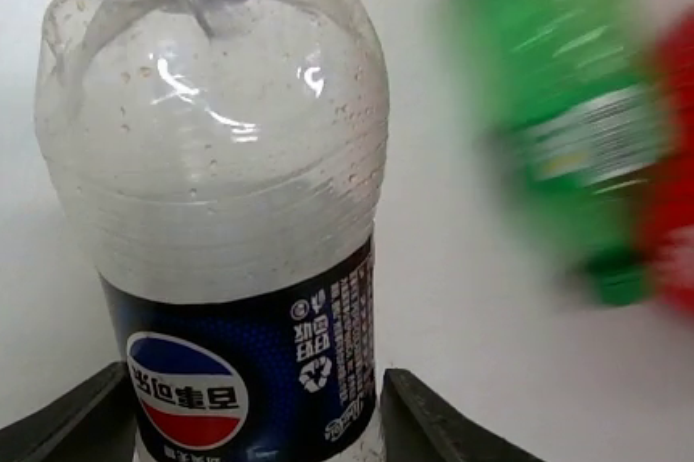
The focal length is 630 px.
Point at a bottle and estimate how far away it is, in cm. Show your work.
Pixel: (543, 5)
Opposite edges: (496, 134), (659, 95)
Size in pixels = sqrt((659 - 496)^2 + (134 - 95)^2) = 168 px
Actual size ≈ 7.1 cm
Depth = focal length * actual size / size in pixels = 630 * 7.1 / 168 = 26.6 cm
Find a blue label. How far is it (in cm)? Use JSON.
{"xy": [256, 388], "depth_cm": 12.1}
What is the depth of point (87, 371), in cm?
26.4
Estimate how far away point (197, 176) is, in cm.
10.3
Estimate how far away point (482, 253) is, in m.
0.298
